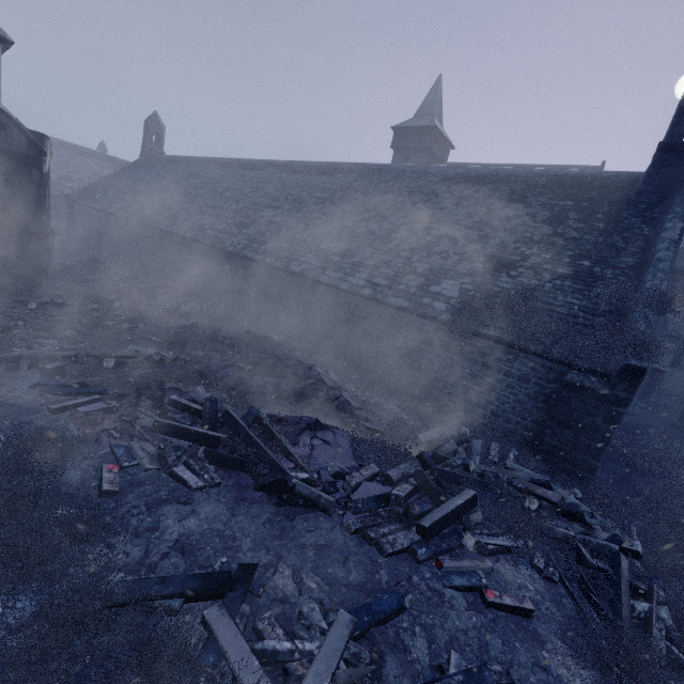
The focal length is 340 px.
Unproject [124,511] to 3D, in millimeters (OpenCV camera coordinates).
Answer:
(-2964, 2308, 4660)

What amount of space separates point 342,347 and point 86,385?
7730 mm

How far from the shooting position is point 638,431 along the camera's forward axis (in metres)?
13.9

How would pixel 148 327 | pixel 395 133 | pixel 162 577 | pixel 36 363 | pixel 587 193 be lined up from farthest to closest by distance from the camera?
pixel 395 133
pixel 587 193
pixel 148 327
pixel 36 363
pixel 162 577

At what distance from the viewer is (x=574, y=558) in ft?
18.0

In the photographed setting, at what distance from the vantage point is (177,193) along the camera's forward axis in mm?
24859

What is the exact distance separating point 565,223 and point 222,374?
38.6ft

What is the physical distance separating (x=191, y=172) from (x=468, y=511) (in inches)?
1227

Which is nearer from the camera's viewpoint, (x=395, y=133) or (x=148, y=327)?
(x=148, y=327)

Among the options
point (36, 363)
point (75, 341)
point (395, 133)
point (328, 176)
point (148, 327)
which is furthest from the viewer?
point (395, 133)

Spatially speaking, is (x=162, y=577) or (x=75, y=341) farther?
(x=75, y=341)

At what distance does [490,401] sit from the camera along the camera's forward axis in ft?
31.1

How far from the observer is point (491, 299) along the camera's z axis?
9656 millimetres

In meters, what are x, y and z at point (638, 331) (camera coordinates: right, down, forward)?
(6.82, -0.23, 7.86)

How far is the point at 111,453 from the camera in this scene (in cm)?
566

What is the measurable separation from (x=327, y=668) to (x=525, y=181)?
16072 millimetres

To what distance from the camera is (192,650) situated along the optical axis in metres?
3.28

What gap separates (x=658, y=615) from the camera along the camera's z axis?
462 cm

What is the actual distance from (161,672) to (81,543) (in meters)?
1.93

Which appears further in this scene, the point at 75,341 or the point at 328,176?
the point at 328,176

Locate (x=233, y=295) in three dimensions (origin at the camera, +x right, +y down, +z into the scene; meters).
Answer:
(-5.36, -2.30, 16.91)

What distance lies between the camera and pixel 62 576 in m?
3.35

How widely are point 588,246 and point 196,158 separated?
1239 inches
